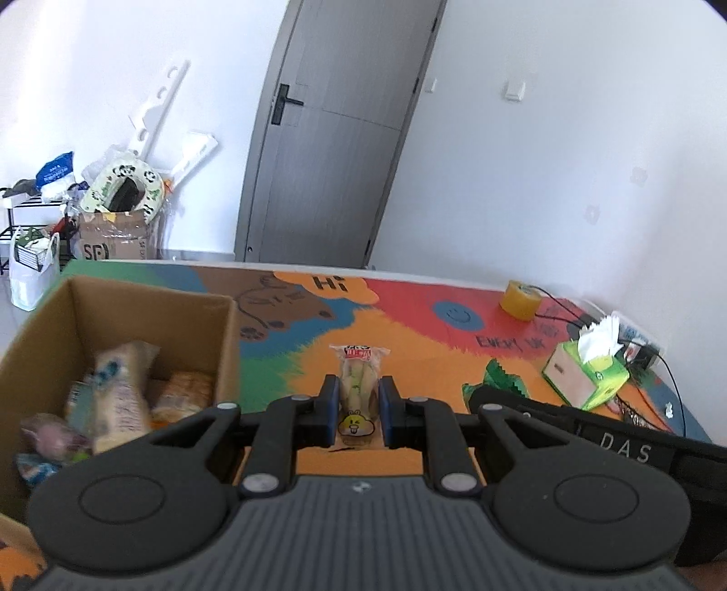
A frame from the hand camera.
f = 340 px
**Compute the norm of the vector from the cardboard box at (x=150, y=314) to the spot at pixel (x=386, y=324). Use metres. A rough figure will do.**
~0.32 m

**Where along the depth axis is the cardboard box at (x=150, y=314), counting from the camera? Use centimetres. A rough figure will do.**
~24 cm

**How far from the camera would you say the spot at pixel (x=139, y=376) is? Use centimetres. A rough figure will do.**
~21 cm

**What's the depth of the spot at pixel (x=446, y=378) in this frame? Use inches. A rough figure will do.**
~16 in

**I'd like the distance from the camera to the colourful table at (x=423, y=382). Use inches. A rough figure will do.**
~15 in

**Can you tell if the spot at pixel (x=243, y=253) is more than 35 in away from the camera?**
Yes

